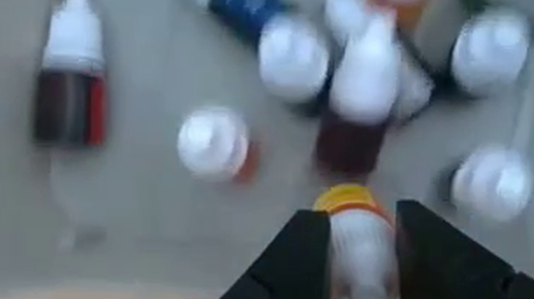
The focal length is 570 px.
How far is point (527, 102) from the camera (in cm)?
17.5
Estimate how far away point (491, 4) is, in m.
0.16
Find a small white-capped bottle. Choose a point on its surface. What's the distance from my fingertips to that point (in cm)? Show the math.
Where the fingertips would meet: at (361, 222), depth ≈ 10.9 cm
Small white-capped bottle: at (219, 151), depth ≈ 14.3 cm
Ahead = object depth - fingertip depth = 14.3 - 10.9 = 3.4 cm
Right of the fingertips ≈ -3.3 cm
Down from the fingertips ≈ -1.2 cm
Total distance = √(ahead² + right² + down²) = √(3.4² + (-3.3)² + (-1.2)²) = 4.9 cm
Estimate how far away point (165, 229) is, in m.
0.17
